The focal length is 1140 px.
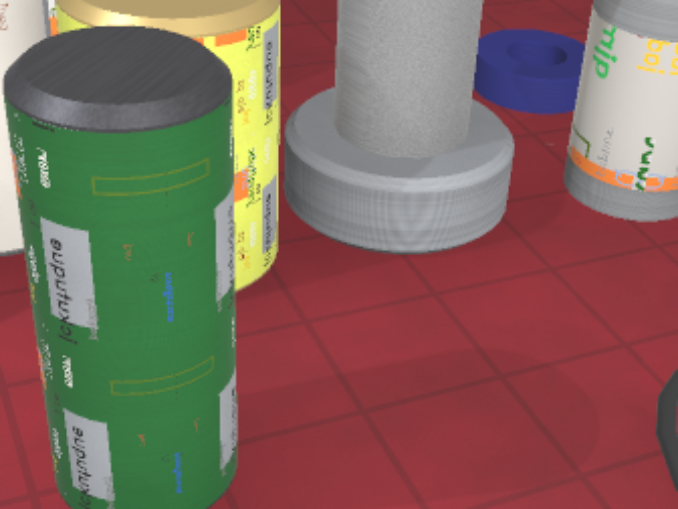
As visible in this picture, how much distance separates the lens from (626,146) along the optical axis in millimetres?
471

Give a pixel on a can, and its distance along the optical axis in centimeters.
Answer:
[130,265], 27.7 centimeters

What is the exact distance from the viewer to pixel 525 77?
1.842 ft

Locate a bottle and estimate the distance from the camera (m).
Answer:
[656,53], 0.446 m

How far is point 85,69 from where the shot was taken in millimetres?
273

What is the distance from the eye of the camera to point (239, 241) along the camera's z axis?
1.358ft

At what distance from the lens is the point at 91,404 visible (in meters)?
0.303

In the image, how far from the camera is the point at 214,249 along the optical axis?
0.290 metres

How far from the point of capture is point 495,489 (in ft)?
1.146

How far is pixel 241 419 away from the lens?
1.223 feet
